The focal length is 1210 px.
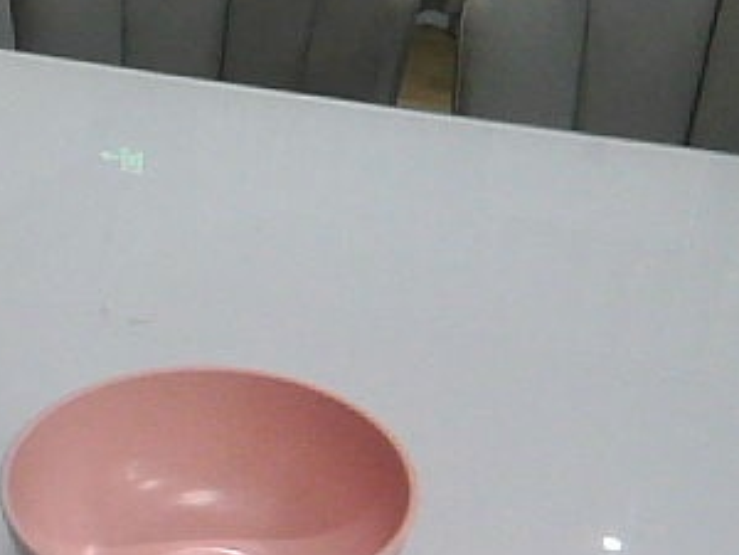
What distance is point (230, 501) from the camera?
0.45 meters

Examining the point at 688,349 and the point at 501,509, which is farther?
the point at 688,349

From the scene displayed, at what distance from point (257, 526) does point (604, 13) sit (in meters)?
0.97

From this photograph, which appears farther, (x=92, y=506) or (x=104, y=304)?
(x=104, y=304)

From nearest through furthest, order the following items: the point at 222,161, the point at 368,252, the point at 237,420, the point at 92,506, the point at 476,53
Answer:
the point at 92,506 < the point at 237,420 < the point at 368,252 < the point at 222,161 < the point at 476,53

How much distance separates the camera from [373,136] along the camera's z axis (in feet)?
2.89

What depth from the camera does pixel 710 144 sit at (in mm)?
1324

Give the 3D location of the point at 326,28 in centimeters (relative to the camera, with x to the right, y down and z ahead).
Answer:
(-4.9, -27.5, 136.3)

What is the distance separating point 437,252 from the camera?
71.0 cm

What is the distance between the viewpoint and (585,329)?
63.7 cm

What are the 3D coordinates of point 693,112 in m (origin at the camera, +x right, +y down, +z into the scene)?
(0.334, -0.170, 1.331)

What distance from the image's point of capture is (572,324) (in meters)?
0.64

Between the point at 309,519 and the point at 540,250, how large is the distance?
32.0 centimetres

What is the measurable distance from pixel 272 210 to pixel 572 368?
0.748 ft

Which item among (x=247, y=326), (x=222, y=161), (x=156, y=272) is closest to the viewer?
(x=247, y=326)

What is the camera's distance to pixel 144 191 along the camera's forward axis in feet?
2.47

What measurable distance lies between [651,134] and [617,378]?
78.6cm

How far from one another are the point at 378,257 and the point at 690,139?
0.73 m

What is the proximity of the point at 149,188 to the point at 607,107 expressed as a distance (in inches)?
27.47

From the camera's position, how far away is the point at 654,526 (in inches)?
19.31

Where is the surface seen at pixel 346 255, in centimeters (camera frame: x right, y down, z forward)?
(-1.3, -1.3, 69.5)

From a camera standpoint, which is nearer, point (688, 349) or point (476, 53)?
point (688, 349)

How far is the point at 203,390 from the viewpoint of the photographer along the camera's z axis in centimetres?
45.3
